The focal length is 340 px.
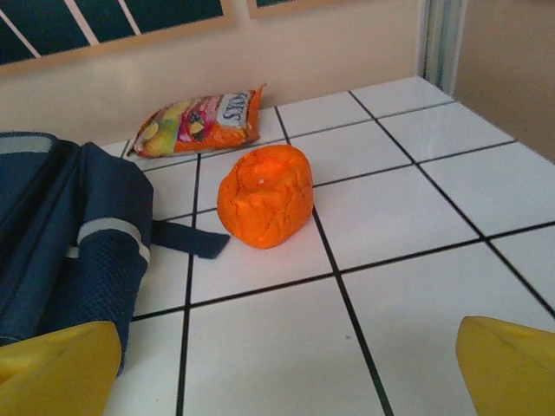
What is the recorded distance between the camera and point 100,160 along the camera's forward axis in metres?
0.28

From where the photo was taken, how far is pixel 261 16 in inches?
16.77

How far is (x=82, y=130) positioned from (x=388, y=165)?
16.22 inches

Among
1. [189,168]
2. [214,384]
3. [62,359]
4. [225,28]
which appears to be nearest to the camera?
[62,359]

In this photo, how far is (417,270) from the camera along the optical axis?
21.3 centimetres

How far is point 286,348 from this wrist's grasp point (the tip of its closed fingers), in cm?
10.4

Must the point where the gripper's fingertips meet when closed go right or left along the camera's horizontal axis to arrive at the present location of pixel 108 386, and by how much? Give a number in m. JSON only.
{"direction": "left", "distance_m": 0.046}

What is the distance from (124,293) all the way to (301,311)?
0.10m

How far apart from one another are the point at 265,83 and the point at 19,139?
0.28 meters

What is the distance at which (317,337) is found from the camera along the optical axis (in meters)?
0.19

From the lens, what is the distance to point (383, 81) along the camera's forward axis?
49.1 cm

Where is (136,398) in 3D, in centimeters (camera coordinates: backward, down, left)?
(-18.1, 9.9, 7.5)

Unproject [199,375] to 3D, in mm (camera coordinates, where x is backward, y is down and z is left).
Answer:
(-185, 89, 42)

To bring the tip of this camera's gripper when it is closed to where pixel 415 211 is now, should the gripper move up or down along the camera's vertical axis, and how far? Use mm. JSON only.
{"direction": "up", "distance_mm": 34}

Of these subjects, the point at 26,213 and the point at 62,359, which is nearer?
the point at 62,359

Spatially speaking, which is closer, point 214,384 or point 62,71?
point 214,384

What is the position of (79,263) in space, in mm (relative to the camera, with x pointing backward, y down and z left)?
(-206, 32, 120)

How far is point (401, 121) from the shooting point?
366mm

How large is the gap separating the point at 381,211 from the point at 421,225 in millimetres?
31

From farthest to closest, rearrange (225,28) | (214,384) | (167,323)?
(225,28) → (167,323) → (214,384)

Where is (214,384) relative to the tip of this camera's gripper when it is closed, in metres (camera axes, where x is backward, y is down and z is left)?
(-0.087, 0.057, 0.035)

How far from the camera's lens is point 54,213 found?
233mm

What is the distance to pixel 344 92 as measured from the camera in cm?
45.3

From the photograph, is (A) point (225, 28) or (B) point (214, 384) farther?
(A) point (225, 28)

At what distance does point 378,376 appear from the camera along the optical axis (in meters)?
0.17

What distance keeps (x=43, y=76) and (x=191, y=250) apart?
349mm

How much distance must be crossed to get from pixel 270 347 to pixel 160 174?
0.795 ft
